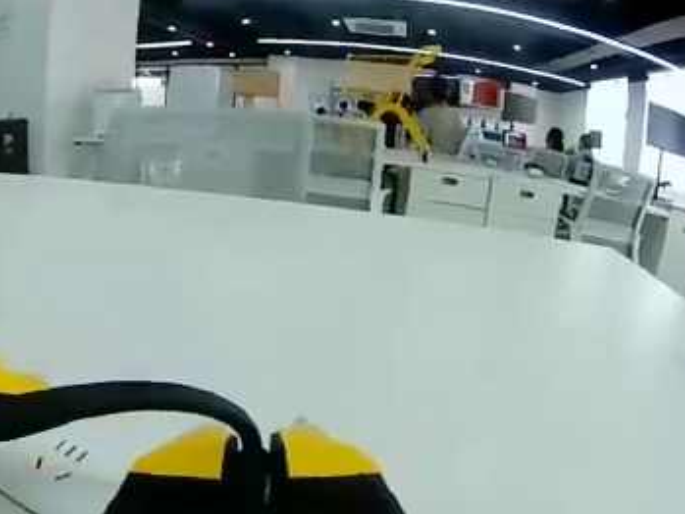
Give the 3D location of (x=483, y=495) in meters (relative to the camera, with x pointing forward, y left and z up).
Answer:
(0.161, -0.071, -0.108)

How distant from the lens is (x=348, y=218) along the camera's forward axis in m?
0.639

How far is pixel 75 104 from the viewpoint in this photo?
224.1cm

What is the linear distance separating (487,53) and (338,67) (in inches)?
93.60

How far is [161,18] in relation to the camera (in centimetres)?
430.5

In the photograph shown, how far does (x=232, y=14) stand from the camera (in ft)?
14.950

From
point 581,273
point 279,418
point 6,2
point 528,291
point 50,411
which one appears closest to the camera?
point 50,411

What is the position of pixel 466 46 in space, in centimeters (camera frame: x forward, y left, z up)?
(545.2, -199.4, 304.2)

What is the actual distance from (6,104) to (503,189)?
3085 mm

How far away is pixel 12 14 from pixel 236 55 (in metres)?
3.550

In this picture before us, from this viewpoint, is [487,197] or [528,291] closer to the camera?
[528,291]

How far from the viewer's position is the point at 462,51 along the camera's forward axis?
18.083ft

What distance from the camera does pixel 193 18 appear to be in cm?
447.3

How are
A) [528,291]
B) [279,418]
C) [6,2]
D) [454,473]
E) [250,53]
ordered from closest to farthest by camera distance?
[454,473] → [279,418] → [528,291] → [6,2] → [250,53]

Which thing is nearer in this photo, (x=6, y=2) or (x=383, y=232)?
(x=383, y=232)

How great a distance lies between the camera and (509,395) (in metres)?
0.240

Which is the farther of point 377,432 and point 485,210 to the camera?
point 485,210

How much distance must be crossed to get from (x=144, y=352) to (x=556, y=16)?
5866 millimetres

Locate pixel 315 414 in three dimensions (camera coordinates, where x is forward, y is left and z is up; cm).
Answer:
(20.7, 1.2, -8.3)

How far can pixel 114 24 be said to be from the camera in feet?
7.926

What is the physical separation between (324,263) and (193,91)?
1.895 metres

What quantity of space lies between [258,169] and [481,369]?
23.36 inches

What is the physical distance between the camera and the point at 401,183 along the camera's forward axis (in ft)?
6.942
